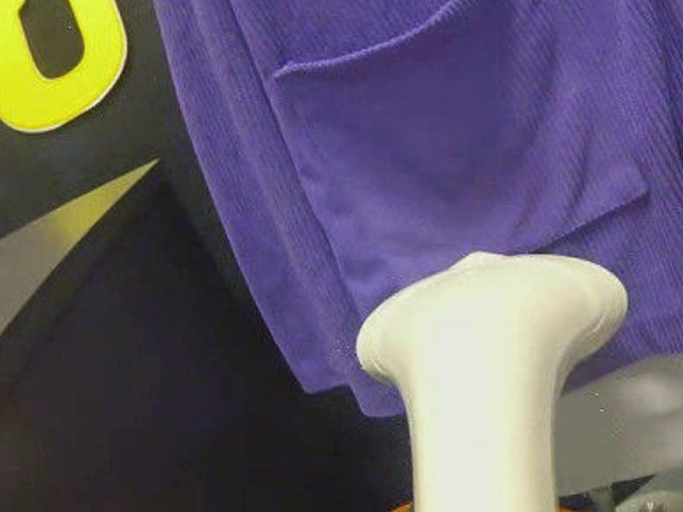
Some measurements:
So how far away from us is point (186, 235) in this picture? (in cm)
approx. 38.1 cm
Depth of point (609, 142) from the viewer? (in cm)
approx. 23.5 cm
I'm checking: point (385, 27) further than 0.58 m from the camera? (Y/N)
N
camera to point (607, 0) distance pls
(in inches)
approx. 8.2 in
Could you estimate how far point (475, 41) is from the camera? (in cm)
approx. 22.9 cm
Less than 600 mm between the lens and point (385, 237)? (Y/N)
Y
